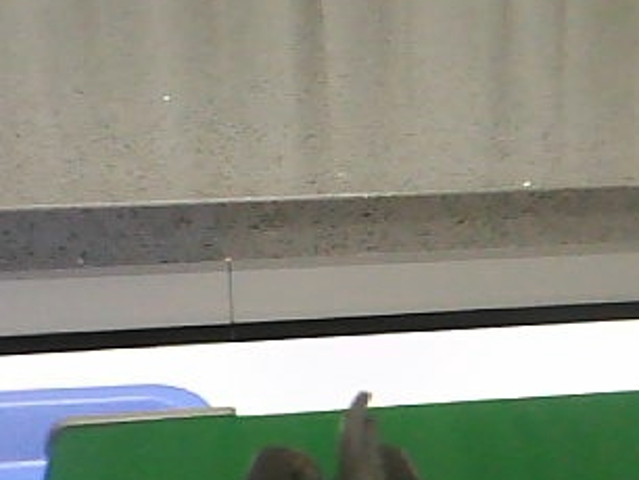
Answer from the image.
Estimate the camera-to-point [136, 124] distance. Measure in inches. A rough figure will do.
28 inches.
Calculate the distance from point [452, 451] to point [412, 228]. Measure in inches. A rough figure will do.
8 inches.
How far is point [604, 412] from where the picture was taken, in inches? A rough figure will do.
17 inches.
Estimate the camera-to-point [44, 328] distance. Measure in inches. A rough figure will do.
24 inches.
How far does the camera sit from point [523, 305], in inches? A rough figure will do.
25 inches.
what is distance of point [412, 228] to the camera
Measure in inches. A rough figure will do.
24 inches.
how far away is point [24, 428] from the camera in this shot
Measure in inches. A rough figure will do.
20 inches.
